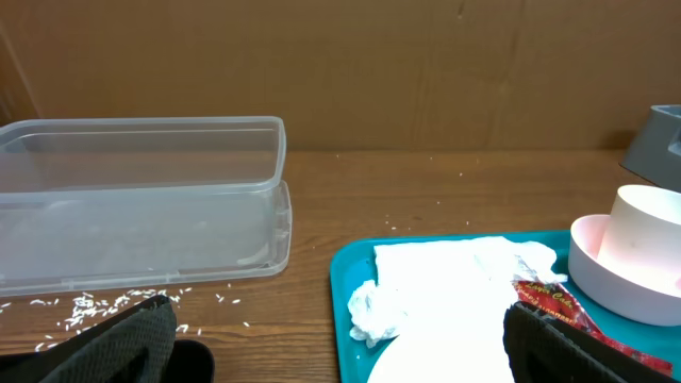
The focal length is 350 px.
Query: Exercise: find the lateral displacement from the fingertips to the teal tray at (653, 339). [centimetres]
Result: 26.2cm right
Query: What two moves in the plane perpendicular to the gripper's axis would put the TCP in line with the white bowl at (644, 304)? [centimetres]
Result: 25.2cm right, then 13.6cm down
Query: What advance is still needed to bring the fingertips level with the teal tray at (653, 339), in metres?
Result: Around 0.133m
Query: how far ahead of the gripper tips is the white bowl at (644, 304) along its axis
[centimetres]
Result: Around 14.4cm
